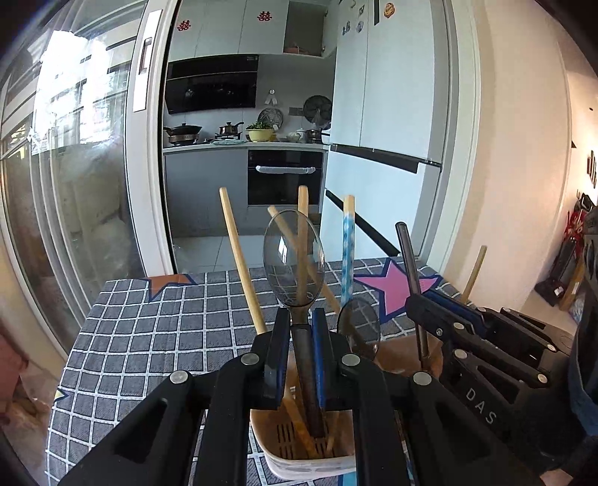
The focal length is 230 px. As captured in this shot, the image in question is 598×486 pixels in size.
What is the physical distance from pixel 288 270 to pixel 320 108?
2381 millimetres

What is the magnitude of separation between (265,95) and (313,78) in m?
0.520

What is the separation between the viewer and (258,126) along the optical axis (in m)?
1.691

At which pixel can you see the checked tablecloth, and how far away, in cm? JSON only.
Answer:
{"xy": [157, 329], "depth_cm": 29.7}

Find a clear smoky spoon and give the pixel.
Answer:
(294, 262)

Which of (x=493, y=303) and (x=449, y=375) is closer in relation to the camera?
(x=449, y=375)

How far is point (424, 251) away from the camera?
0.606 m

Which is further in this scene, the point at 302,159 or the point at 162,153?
the point at 302,159

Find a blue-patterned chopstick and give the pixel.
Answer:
[348, 254]

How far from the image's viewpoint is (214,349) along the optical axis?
0.285m

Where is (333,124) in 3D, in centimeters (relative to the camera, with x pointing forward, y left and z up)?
(114.7, -18.3, 74.4)

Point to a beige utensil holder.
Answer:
(303, 460)

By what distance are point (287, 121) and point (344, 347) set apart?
7.614 feet

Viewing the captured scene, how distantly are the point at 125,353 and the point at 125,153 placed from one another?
337 mm

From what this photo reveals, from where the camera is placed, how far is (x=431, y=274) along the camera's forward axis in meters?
0.488

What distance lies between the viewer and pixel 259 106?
1847mm

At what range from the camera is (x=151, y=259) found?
40.3 cm

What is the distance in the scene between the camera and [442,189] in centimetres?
52.6

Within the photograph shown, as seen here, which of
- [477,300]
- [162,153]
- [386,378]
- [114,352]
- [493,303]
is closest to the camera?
[386,378]

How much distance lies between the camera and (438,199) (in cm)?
53.9

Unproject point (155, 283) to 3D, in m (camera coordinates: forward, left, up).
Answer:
(0.394, 0.292, -0.055)
